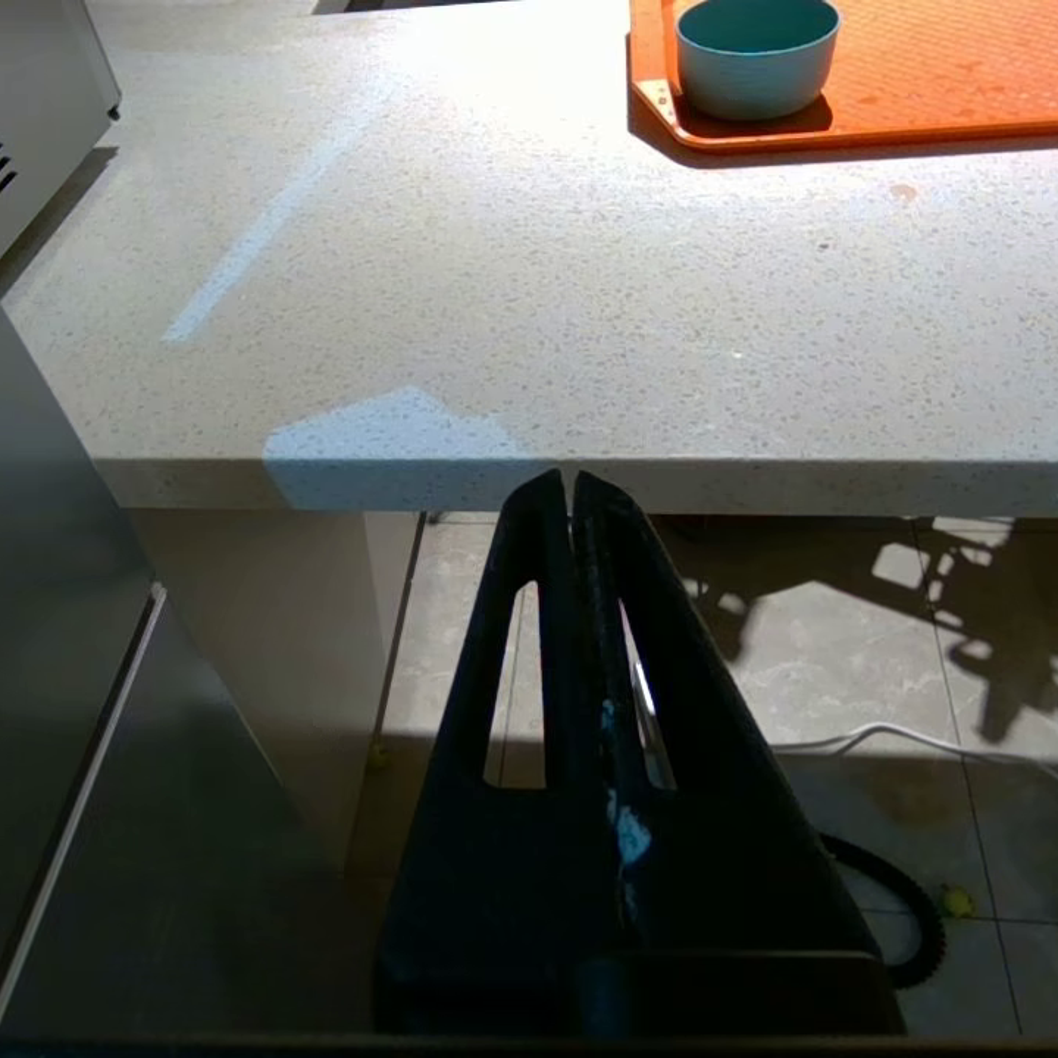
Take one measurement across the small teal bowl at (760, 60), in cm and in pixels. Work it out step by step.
True size ≈ 9.9 cm
Endpoints: (679, 60), (830, 60)
Size in pixels = 830 − 679 = 151 px
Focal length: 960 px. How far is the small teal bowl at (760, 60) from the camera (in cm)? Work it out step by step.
Depth = focal length × true size / size in pixels = 960 × 9.9 / 151 = 62.9 cm
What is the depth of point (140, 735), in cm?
47.0
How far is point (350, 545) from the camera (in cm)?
110.3
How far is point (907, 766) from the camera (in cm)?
118.0
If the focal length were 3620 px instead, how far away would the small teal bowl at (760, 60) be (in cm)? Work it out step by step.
Depth = focal length × true size / size in pixels = 3620 × 9.9 / 151 = 237.3 cm
